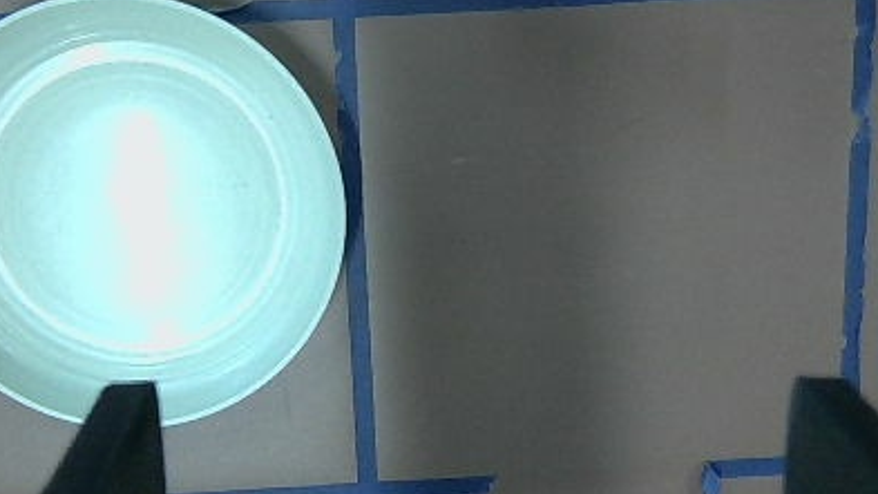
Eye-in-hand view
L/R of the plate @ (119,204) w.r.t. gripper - Left.
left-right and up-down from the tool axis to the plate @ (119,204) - 15 cm to the left and 5 cm down.
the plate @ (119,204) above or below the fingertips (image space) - Above.
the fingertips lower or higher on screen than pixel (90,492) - Higher.
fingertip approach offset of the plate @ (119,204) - 31 cm.
